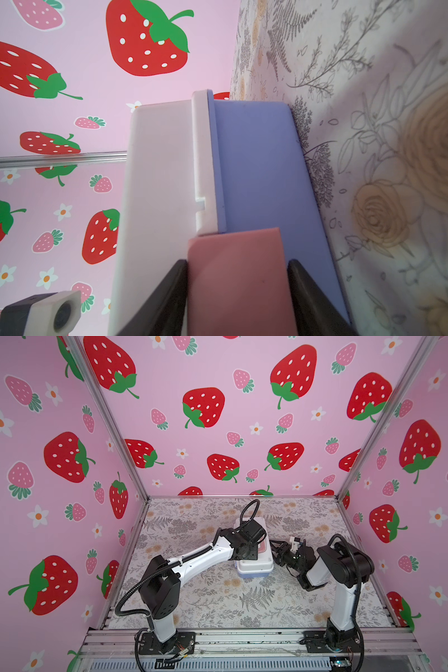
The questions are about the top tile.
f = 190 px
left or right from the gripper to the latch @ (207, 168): left
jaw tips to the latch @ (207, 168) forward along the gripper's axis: 4.2 cm
